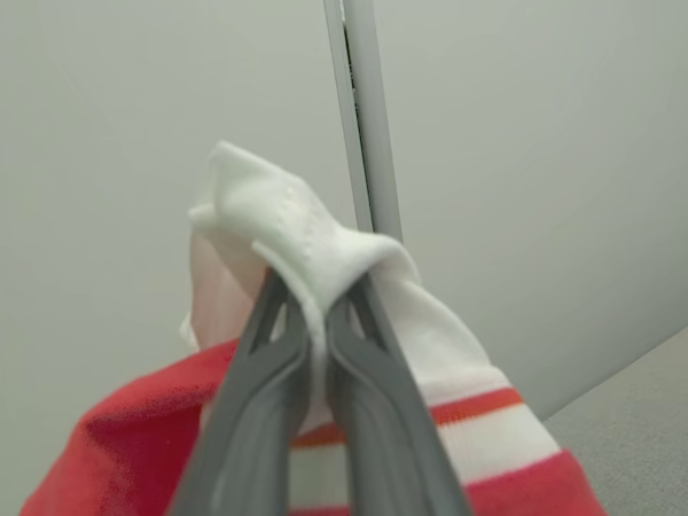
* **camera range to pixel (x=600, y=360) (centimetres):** 114.6
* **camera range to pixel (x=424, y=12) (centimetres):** 78.2
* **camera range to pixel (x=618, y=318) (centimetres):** 116.8
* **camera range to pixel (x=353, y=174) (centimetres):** 75.6
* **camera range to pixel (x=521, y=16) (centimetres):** 89.5
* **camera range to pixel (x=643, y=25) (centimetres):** 109.7
